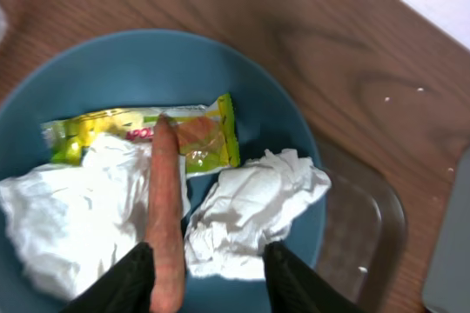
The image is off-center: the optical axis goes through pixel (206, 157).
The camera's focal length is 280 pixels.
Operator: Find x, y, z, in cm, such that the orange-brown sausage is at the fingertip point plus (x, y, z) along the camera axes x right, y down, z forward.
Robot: [-2.4, 1.2, 6.9]
